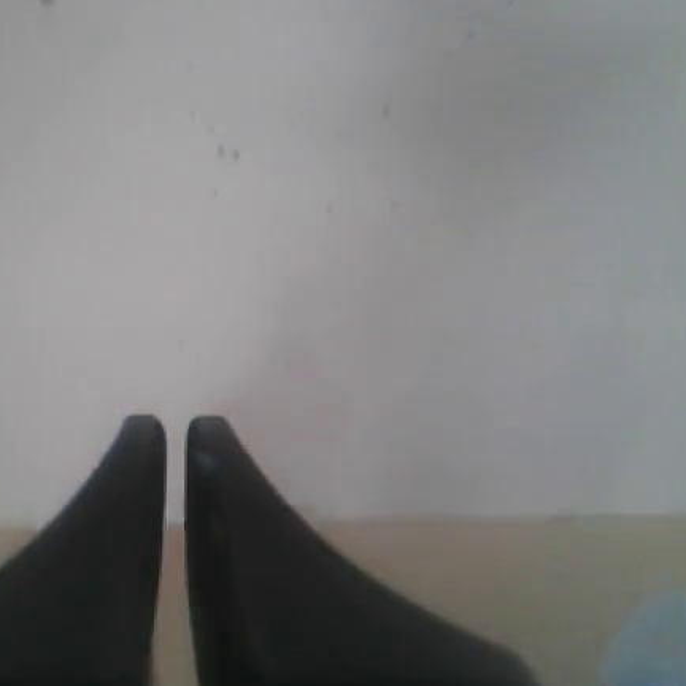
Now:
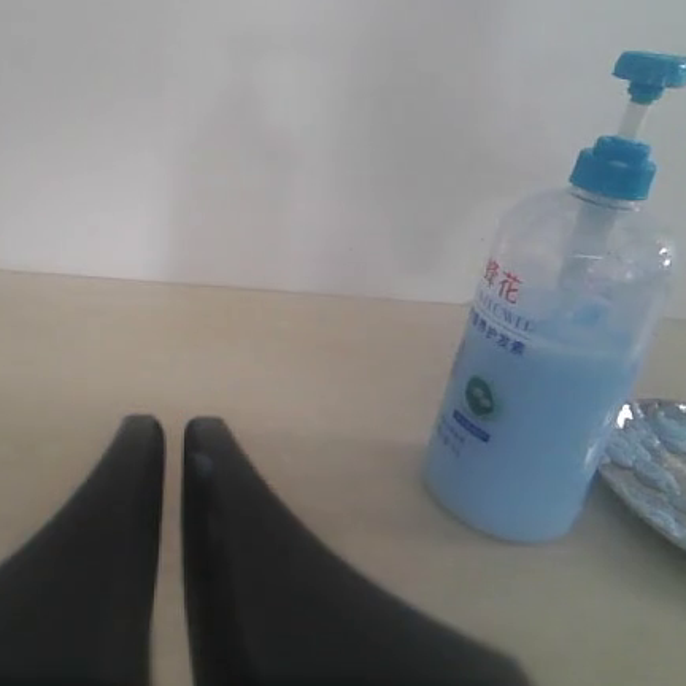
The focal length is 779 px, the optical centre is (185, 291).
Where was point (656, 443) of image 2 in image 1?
out of view
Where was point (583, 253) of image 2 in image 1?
out of view
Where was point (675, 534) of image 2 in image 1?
out of view
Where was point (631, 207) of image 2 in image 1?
out of view
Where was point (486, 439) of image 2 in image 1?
out of view
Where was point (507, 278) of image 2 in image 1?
out of view
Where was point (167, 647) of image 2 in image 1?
out of view
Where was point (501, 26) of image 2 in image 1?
[556, 281]
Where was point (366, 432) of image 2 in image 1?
out of view
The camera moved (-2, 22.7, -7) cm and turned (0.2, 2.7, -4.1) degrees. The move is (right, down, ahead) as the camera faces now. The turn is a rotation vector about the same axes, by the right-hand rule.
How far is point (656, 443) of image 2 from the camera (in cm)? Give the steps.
In image 1: out of view, so can't triangulate
Estimated depth ~ 52.7 cm
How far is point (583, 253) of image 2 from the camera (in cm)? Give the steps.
In image 1: out of view, so can't triangulate
Estimated depth ~ 37.2 cm
